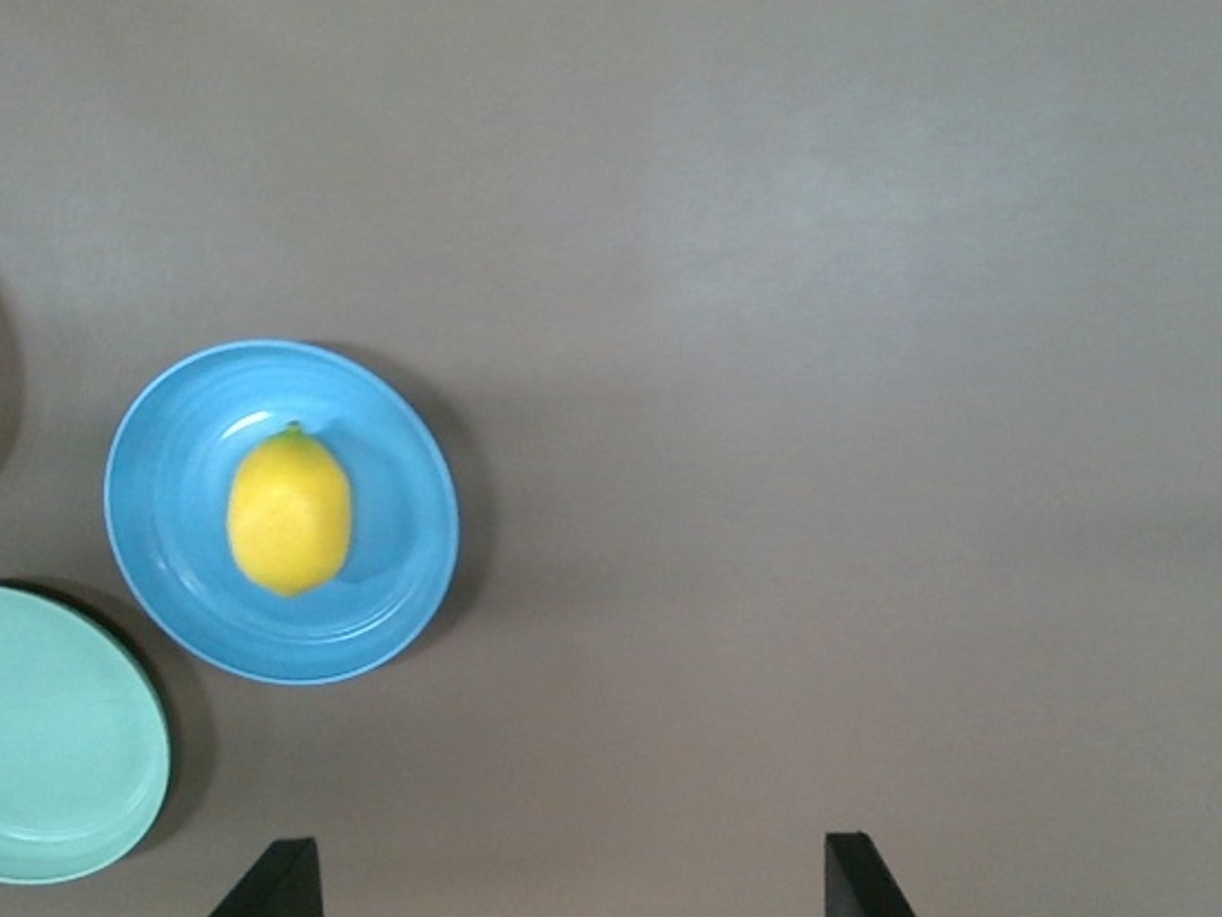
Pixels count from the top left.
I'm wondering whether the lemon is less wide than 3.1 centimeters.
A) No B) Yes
A
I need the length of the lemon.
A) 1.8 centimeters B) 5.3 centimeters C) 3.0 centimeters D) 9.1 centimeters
D
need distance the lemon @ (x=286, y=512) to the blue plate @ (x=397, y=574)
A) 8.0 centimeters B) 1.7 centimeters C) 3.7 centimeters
A
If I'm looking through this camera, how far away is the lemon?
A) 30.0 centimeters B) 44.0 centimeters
B
